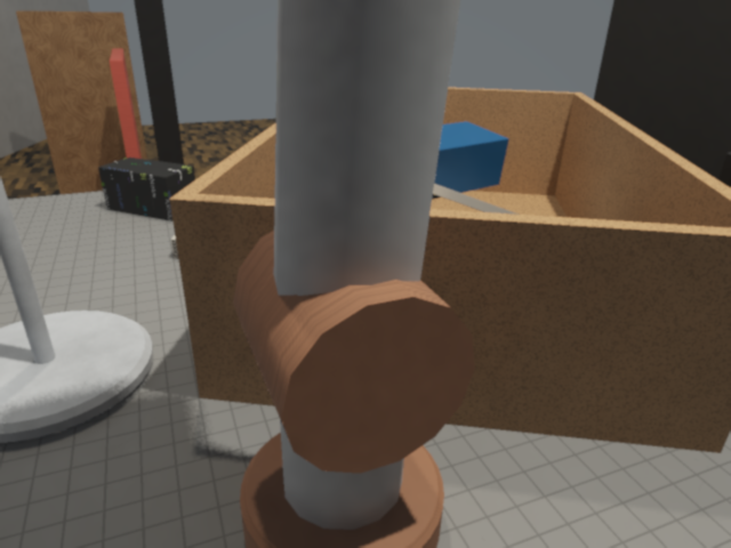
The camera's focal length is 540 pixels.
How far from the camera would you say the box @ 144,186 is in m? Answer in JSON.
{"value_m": 0.769}
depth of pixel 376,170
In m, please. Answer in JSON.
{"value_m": 0.204}
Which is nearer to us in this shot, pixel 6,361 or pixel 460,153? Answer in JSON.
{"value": "pixel 6,361"}
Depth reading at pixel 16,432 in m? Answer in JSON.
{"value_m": 0.380}
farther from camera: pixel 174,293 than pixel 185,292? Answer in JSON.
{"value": true}
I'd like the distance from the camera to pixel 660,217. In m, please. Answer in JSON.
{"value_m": 0.495}
